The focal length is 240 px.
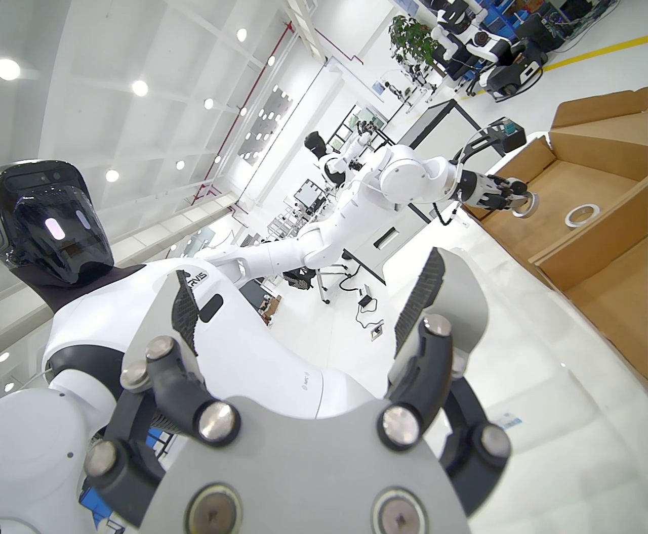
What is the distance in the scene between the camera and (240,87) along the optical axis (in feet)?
16.455

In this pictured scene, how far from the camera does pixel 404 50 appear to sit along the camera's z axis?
373.1cm

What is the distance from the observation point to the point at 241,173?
6005mm

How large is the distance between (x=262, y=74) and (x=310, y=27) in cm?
155.2

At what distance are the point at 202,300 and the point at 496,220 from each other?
648 millimetres

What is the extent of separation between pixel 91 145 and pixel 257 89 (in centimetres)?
354.7

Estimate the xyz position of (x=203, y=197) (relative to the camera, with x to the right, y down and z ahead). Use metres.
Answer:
(-2.756, -1.514, 6.144)

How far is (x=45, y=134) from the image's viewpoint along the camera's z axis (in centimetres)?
266.9

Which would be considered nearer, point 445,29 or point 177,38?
point 445,29

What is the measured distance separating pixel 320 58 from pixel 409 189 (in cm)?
612.2

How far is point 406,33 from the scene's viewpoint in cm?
330.9

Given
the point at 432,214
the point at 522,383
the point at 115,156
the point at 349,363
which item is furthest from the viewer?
the point at 115,156

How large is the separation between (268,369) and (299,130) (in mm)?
5967

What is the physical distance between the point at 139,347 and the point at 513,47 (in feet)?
13.595

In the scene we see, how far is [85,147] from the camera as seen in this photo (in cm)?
320.0

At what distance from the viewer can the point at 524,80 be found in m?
2.499

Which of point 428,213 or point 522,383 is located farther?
point 428,213

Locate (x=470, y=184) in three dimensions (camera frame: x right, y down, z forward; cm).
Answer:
(27.9, -12.9, 41.6)

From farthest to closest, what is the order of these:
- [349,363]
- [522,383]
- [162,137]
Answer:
[162,137], [349,363], [522,383]

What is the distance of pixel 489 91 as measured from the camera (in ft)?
9.097

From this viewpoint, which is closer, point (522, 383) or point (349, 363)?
point (522, 383)

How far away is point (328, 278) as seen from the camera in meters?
3.872

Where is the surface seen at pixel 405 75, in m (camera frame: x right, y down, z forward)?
(1.745, -3.410, 4.360)
